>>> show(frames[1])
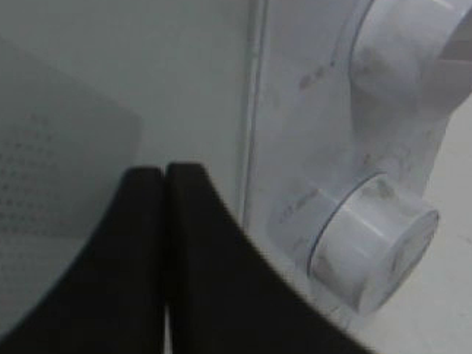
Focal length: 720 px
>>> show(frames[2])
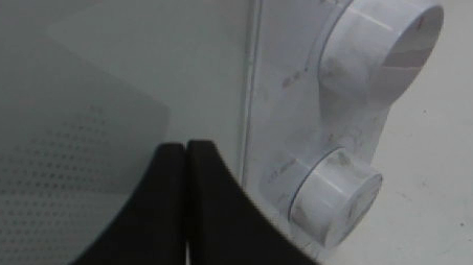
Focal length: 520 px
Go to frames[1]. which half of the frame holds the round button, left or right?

right

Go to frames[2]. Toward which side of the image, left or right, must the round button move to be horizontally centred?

left

